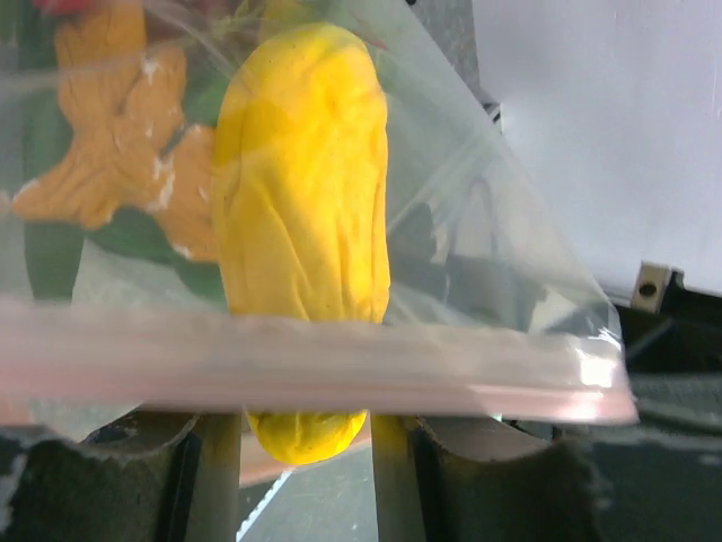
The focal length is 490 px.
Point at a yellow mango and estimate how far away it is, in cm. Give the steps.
Position in the image: (300, 153)
Endpoints: (215, 175), (385, 172)
Apparent span = sqrt((385 - 215)^2 + (175 - 172)^2) = 170 px
Real span: about 4.1 cm
Distance = focal length * real span / apparent span = 490 * 4.1 / 170 = 11.8 cm
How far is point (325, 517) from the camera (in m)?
0.533
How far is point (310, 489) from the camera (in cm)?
50.0
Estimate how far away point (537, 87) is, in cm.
58.3
